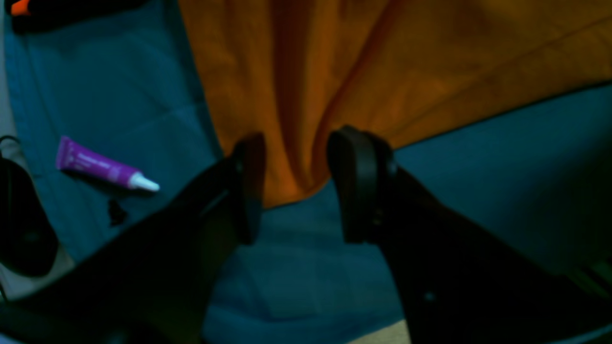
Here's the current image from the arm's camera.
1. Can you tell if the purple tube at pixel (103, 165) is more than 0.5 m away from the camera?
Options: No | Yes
No
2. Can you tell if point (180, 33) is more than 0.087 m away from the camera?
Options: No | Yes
Yes
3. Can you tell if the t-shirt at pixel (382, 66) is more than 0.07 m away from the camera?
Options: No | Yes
Yes
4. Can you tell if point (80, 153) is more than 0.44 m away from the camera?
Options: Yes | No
No
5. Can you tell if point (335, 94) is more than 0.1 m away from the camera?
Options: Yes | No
Yes
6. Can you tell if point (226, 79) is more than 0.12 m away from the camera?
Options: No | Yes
Yes
